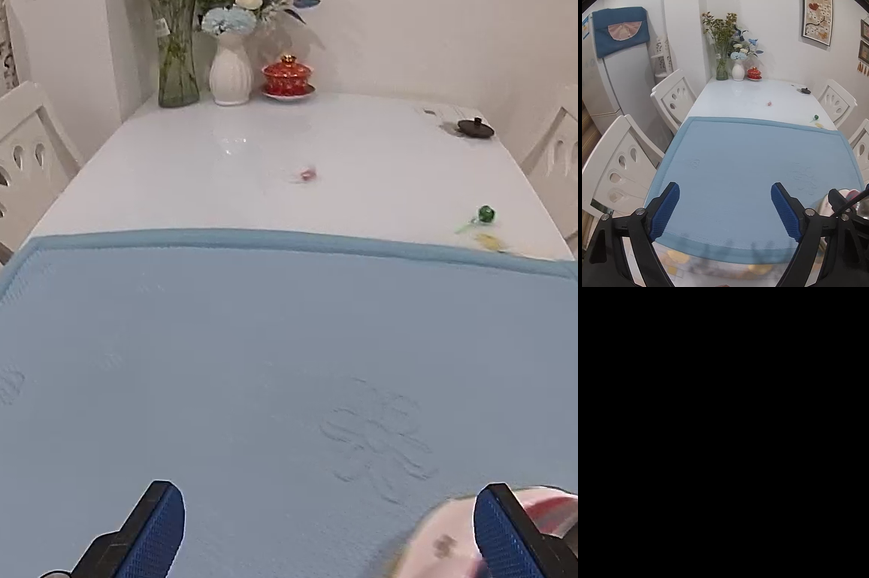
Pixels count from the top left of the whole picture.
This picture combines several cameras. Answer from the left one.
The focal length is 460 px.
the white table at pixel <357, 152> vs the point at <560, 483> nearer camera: The point at <560, 483>.
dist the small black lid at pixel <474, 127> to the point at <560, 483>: 75.6 cm.
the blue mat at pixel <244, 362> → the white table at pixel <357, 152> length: 48.6 cm.
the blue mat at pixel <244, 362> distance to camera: 40.9 cm.
